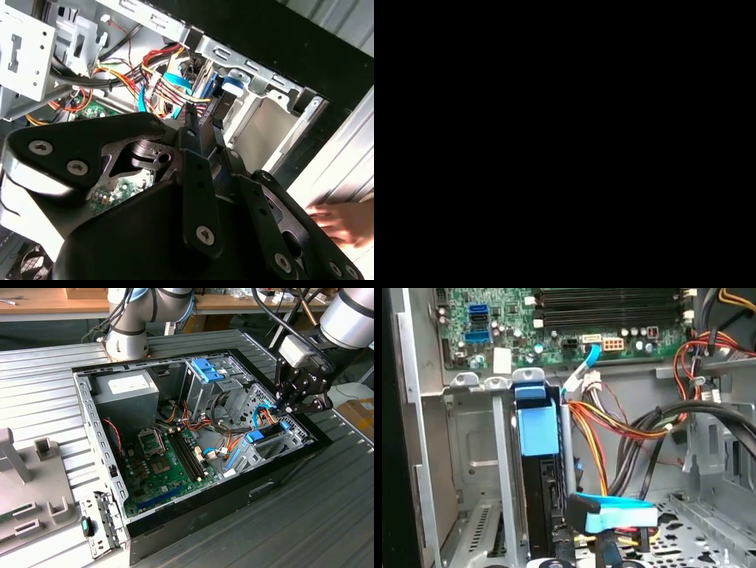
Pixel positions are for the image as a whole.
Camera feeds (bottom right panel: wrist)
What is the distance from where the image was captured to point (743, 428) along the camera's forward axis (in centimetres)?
25.2

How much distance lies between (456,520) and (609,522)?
18.7 centimetres

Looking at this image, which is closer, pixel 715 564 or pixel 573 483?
pixel 573 483

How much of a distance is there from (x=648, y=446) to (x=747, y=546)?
133 mm

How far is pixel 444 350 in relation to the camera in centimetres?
30.7

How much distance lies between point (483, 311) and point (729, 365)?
0.216 m

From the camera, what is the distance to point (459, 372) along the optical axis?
317mm

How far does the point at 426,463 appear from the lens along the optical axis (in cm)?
17.3

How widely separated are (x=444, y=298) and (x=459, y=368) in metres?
0.064

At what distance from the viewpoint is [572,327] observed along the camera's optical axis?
12.45 inches

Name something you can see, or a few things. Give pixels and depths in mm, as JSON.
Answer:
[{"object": "disk", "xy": [540, 502], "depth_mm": 197}]

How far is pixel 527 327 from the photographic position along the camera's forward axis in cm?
31.4

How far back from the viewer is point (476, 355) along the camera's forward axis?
12.28 inches

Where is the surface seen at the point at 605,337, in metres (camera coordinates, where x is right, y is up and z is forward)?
(0.035, 0.087, 0.323)

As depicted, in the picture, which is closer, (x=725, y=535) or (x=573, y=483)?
(x=573, y=483)

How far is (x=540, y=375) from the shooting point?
0.181 meters

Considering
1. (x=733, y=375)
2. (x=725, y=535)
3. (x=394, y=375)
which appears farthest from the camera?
(x=733, y=375)

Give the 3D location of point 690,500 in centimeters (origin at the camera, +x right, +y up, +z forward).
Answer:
(12.7, -7.6, 36.1)
